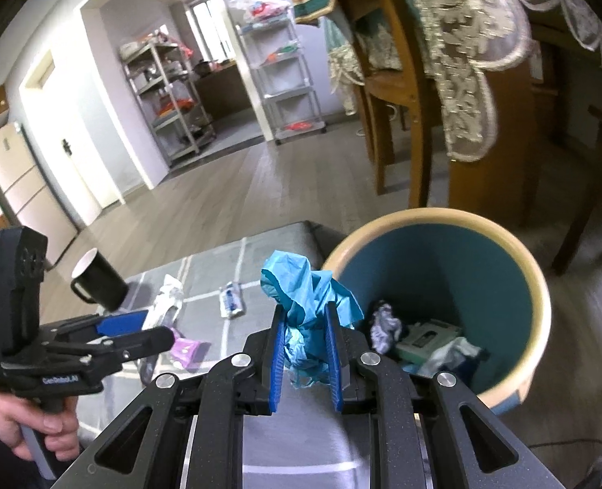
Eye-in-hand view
nearer of the surface at (517, 177) and the crumpled blue glove at (306, 303) = the crumpled blue glove at (306, 303)
the surface at (115, 254) camera range = 1205 mm
extra camera distance the surface at (222, 146) compared to the surface at (350, 108) = 1165 mm
the surface at (173, 94) distance from viewpoint = 1760 mm
